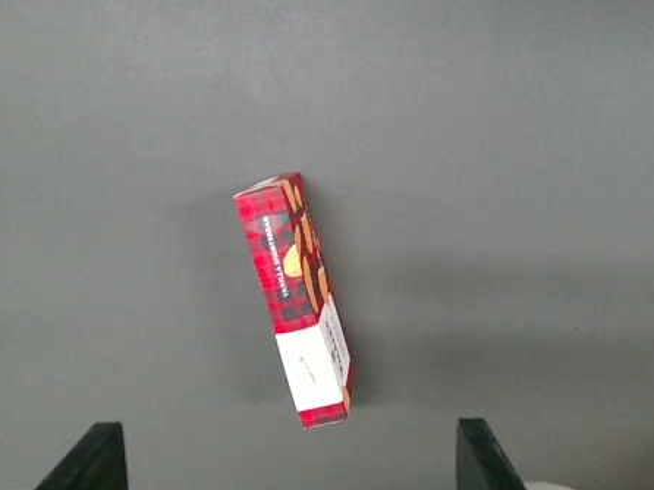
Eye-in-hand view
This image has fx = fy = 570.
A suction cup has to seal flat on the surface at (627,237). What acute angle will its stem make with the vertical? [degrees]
0
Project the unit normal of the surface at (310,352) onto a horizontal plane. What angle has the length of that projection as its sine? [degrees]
3
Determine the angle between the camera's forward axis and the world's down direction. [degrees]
13
